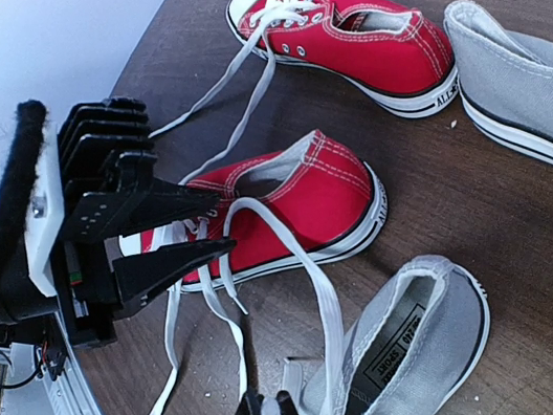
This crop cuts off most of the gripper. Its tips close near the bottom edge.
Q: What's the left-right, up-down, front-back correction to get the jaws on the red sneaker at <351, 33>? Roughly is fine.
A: right: 5 cm / up: 11 cm / forward: 15 cm
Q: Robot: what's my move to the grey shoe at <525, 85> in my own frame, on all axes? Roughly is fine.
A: right: 12 cm / up: 9 cm / forward: 7 cm
